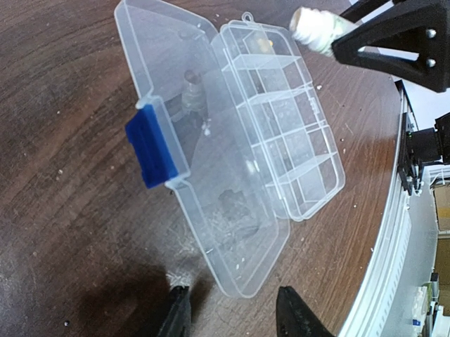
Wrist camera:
Adding atmospheric haze in post, where far objects fade toward gray, which of the lid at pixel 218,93 or the blue latch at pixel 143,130 would keep more of its original color? The blue latch.
Keeping the blue latch visible while masking the lid, from which side of the image should a card slide in: right or left? Right.
To drag a cursor across this photo from the lid to the small white bottle at pixel 314,27, which way would you move the mouse, left or right? Right.
If the blue latch should be pushed toward the small white bottle at pixel 314,27, do the fingers go on its left or right side in the camera image? Left.
With image rows numbered from the top starting at zero, is the row number of the lid larger than that of the small white bottle at pixel 314,27? Yes.
